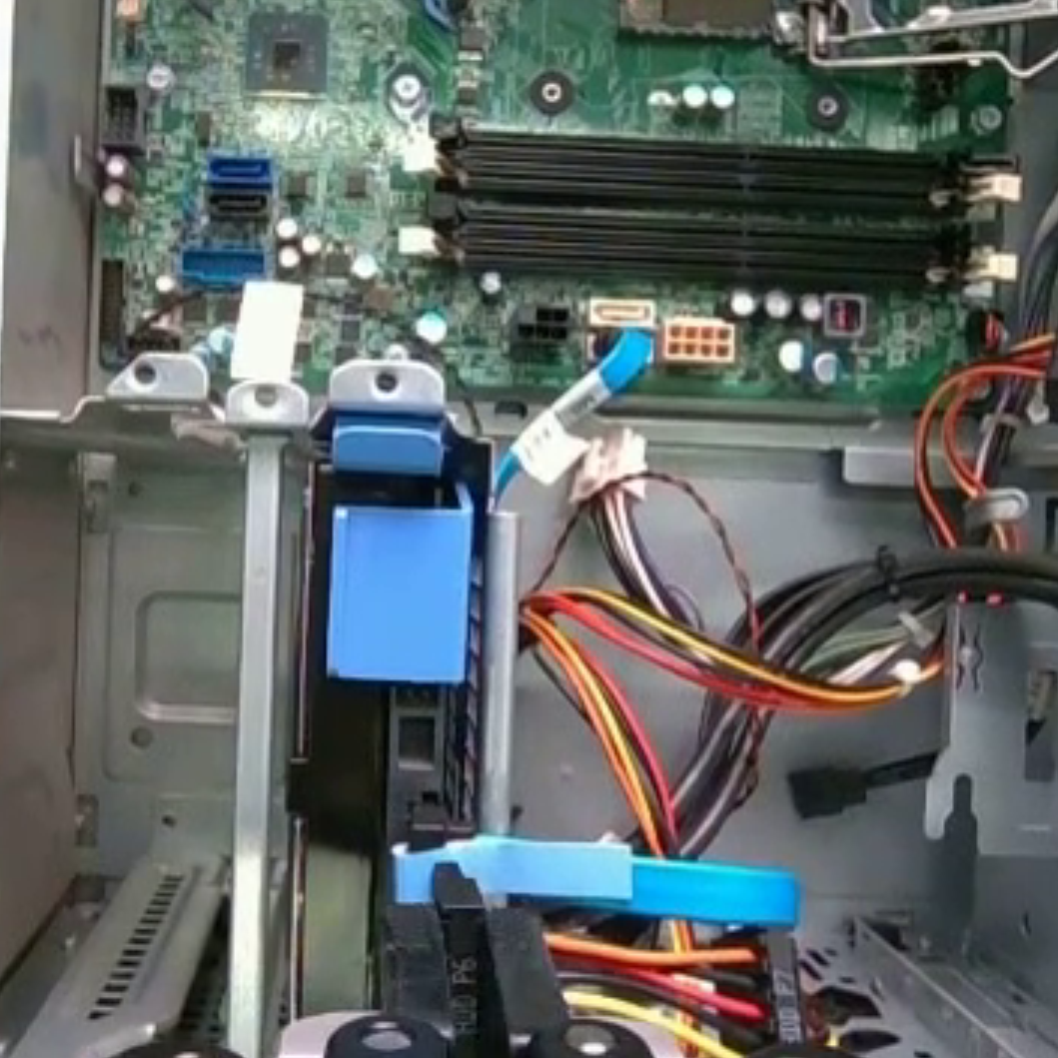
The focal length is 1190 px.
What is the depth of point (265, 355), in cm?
25.5
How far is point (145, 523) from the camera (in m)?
0.329
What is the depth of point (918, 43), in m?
0.312
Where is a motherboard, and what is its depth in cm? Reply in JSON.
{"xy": [463, 73], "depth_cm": 31.7}
